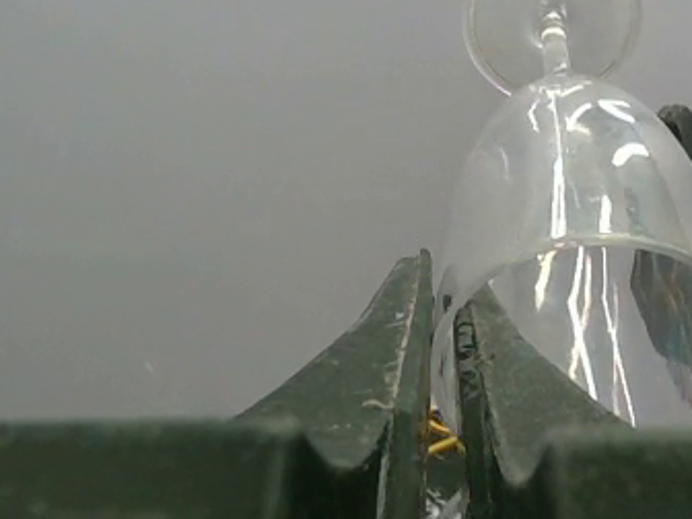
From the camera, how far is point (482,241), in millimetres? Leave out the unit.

137

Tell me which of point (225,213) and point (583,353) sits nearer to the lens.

point (583,353)

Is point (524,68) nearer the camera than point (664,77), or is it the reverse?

point (524,68)

